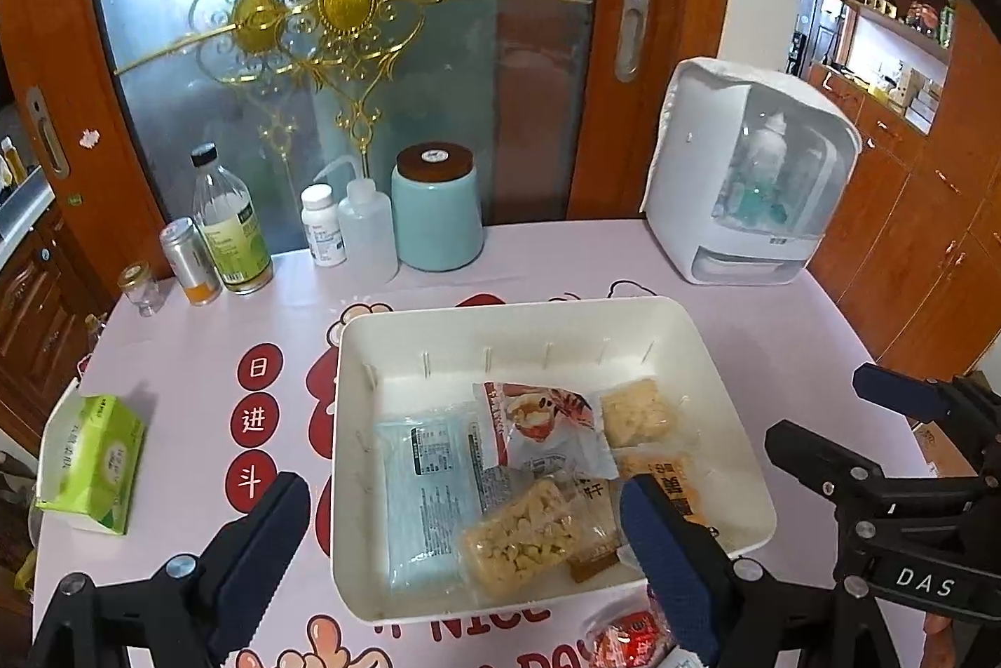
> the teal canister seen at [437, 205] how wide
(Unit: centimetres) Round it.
10
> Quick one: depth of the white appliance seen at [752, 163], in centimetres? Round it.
39
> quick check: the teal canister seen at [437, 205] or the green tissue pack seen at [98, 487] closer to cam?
green tissue pack
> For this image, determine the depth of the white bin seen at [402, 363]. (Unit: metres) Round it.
0.40
